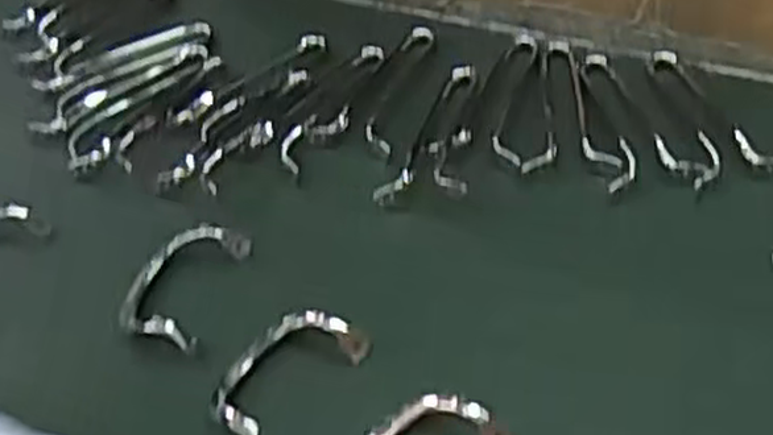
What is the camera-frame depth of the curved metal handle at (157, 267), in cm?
66.3
